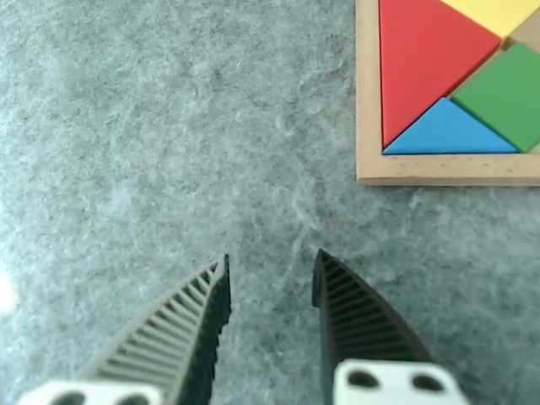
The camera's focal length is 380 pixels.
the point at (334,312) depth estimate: 102 mm.
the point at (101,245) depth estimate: 186 mm.
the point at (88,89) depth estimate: 207 mm.
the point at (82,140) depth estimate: 200 mm.
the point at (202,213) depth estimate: 184 mm.
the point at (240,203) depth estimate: 182 mm.
